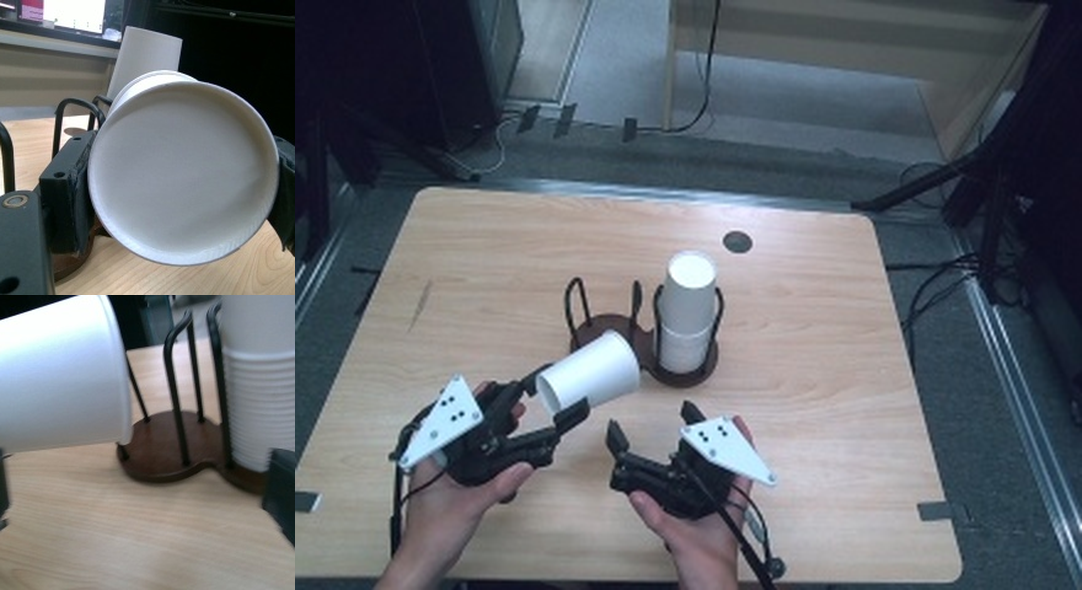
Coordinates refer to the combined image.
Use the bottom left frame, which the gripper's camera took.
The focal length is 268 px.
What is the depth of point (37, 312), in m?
0.115
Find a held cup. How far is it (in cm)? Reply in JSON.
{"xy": [19, 381], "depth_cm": 10.7}
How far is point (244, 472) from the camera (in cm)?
21.8
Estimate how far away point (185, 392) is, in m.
0.369
